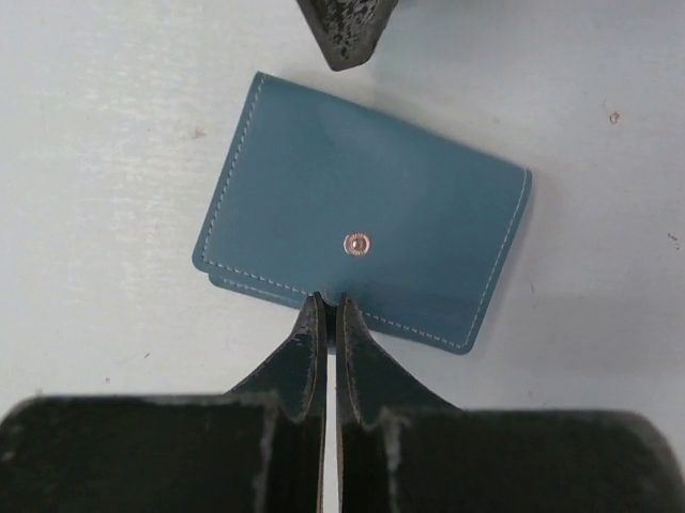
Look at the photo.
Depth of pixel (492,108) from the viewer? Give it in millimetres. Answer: about 178 millimetres
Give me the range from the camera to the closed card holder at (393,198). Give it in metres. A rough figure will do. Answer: about 0.16 metres
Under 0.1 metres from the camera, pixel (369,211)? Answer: nope
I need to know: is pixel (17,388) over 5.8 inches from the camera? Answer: yep
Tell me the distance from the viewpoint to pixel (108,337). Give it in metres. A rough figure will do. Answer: about 0.19 metres
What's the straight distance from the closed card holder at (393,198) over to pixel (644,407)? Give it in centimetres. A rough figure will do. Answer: about 15 centimetres
